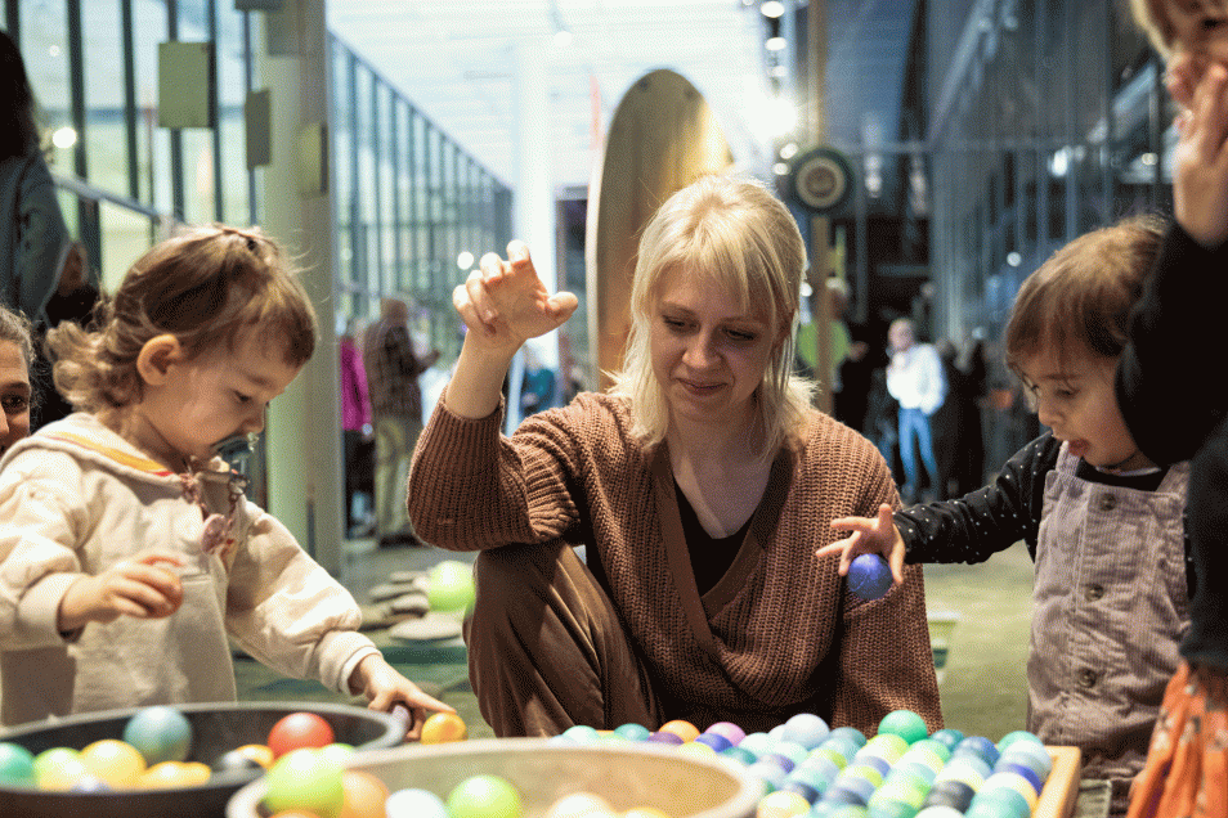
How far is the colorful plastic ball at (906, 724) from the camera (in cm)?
144.7
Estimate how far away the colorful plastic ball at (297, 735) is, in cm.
90.5
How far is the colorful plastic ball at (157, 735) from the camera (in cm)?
91.1
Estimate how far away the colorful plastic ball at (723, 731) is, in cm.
142.1
